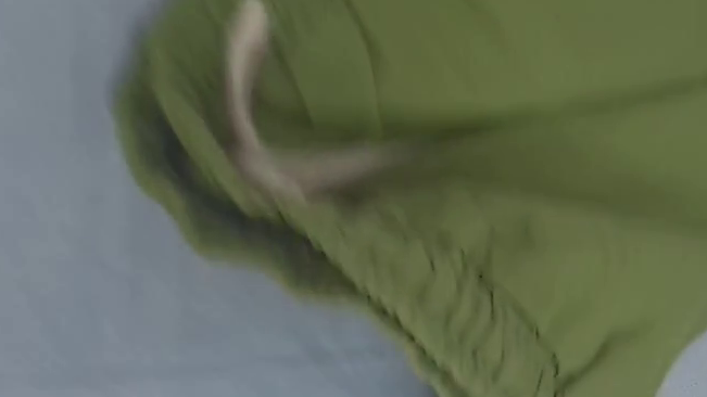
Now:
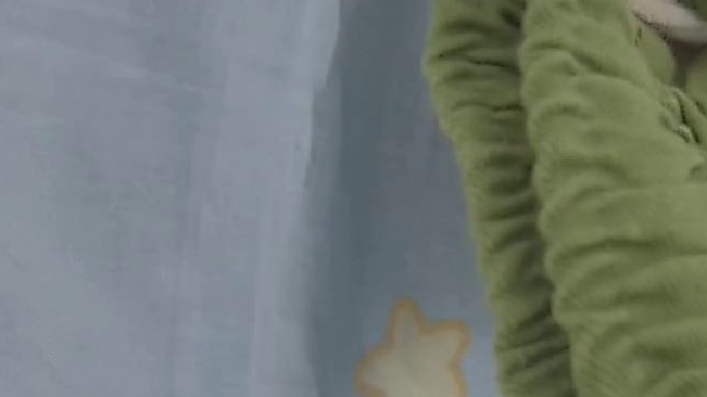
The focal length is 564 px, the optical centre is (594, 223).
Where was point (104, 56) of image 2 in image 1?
out of view
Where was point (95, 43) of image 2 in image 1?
out of view
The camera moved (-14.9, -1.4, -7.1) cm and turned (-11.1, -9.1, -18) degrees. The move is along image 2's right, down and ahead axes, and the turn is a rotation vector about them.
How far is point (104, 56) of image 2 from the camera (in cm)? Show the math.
Match in image 1: out of view, so can't triangulate
Depth by eye: about 8.2 cm
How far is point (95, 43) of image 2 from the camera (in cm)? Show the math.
Match in image 1: out of view, so can't triangulate
Depth by eye: about 8.0 cm
